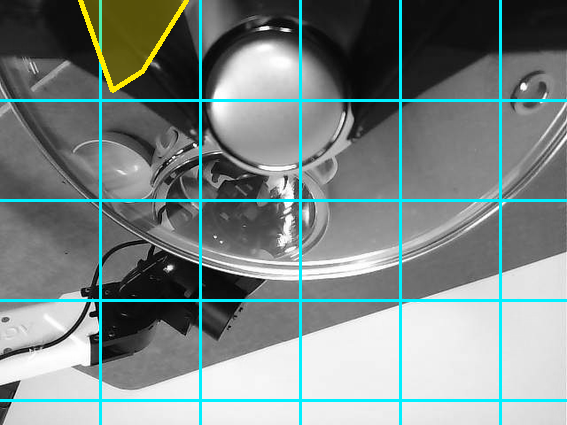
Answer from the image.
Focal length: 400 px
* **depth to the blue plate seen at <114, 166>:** 60.5 centimetres.
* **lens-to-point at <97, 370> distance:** 109.7 centimetres.
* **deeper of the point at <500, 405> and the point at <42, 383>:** The point at <42, 383>.
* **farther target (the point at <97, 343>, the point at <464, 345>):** The point at <464, 345>.
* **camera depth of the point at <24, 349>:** 38.3 centimetres.
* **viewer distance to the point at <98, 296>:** 43.2 centimetres.
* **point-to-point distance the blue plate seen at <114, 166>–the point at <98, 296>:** 24.1 centimetres.
